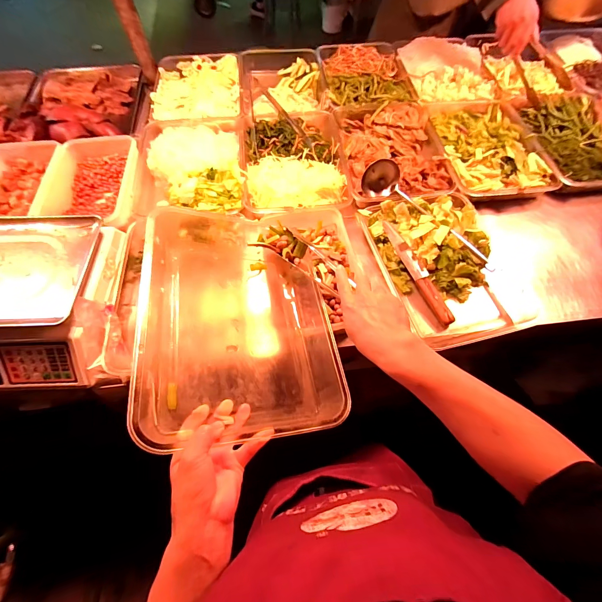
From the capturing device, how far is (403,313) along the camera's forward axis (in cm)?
39.1

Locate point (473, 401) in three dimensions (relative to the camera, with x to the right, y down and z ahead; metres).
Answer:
(0.173, 0.101, 0.313)

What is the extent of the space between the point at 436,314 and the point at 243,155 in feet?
1.926

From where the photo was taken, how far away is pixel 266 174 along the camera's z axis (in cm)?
74.6

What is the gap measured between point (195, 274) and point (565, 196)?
876mm

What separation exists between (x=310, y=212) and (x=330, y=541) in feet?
1.882

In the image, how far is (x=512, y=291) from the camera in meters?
0.714

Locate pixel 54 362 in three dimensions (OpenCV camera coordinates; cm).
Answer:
(-42.9, 10.7, 54.2)

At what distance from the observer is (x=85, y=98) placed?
89.5cm

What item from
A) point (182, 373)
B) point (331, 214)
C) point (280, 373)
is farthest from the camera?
point (331, 214)

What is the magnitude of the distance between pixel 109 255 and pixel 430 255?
649 millimetres

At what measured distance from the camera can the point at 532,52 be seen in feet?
2.751

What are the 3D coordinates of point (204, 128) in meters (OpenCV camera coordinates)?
(-0.261, -0.463, 0.839)

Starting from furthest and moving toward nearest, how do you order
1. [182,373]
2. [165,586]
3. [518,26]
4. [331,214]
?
[518,26] → [331,214] → [182,373] → [165,586]

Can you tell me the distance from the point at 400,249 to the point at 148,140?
691 millimetres

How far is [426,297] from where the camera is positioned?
2.080 feet

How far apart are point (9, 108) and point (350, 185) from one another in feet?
3.443

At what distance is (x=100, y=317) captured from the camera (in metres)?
0.562

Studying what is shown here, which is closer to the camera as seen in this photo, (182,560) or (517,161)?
(182,560)

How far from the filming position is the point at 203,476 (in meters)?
0.300

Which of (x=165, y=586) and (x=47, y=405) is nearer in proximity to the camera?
(x=165, y=586)

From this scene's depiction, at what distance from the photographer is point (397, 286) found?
2.165ft
